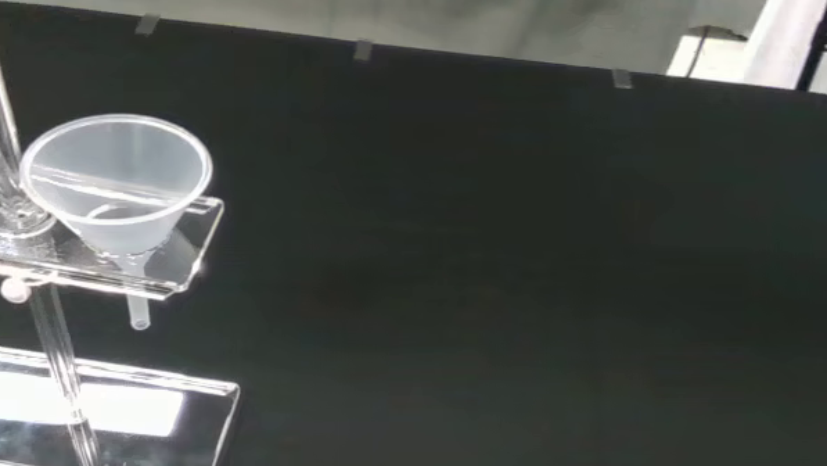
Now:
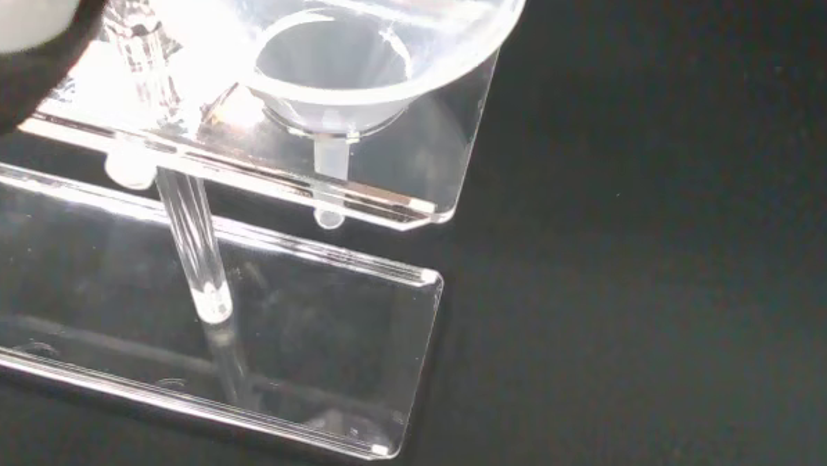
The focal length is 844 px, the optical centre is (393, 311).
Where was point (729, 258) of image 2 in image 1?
[434, 365]
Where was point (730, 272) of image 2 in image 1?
[434, 373]
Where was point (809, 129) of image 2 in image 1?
[488, 288]
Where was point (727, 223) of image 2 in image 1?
[433, 345]
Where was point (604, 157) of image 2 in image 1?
[352, 310]
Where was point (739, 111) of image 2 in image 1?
[442, 280]
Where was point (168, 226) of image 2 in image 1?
[44, 368]
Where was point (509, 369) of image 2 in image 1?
[284, 440]
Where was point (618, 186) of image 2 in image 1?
[361, 327]
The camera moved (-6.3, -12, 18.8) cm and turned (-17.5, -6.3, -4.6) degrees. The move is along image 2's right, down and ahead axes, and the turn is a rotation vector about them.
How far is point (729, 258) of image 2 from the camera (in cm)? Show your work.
Same point in image 1: (434, 365)
Lens distortion: small
Corrected for the turn = (434, 365) rotated by (17.5, 6.3, 4.6) degrees = (537, 109)
Shift in x = 537 − 729 = -192 px
Pixels from centre = 537 − 393 = 144 px
Depth = (focal length × move right − pixels from centre × move ahead) ÷ shift = (844 × (-6.3) − 144 × 18.8) ÷ (-192) = (-5317.2 − 2707.2) ÷ (-192) = -8024.4 ÷ (-192) = 41.8 cm
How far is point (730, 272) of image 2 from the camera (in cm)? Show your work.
Same point in image 1: (434, 373)
Lens distortion: small
Corrected for the turn = (434, 373) rotated by (17.5, 6.3, 4.6) degrees = (536, 118)
Shift in x = 536 − 730 = -194 px
Pixels from centre = 536 − 393 = 143 px
Depth = (focal length × move right − pixels from centre × move ahead) ÷ shift = (844 × (-6.3) − 143 × 18.8) ÷ (-194) = (-5317.2 − 2688.4) ÷ (-194) = -8005.6 ÷ (-194) = 41.3 cm
